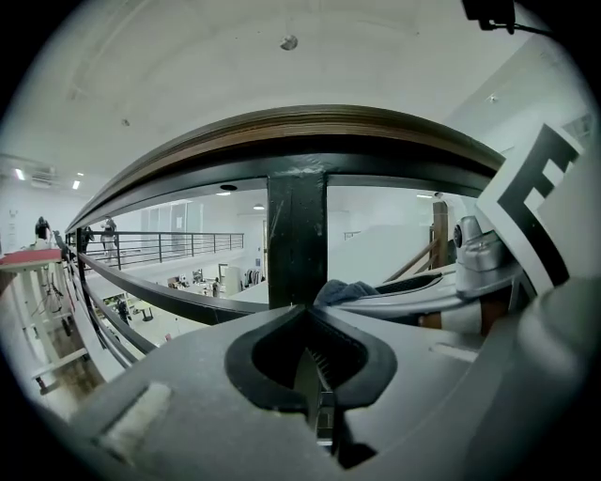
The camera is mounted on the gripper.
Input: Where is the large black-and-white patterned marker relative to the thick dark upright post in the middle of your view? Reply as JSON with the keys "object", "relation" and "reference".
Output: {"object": "black-and-white patterned marker", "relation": "to the right of", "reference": "thick dark upright post"}
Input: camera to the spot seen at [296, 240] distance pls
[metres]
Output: 0.123 meters
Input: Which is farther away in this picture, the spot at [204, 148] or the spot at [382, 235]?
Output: The spot at [382, 235]
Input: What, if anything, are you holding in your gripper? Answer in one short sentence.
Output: I don't appear to be holding anything in my gripper.
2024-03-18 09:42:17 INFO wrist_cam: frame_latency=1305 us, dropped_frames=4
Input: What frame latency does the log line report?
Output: 1305 us
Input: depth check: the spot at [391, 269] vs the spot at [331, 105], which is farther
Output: The spot at [391, 269]
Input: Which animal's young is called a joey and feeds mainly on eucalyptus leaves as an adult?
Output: The koala
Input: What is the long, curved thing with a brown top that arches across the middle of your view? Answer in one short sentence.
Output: It is the handrail of a railing.
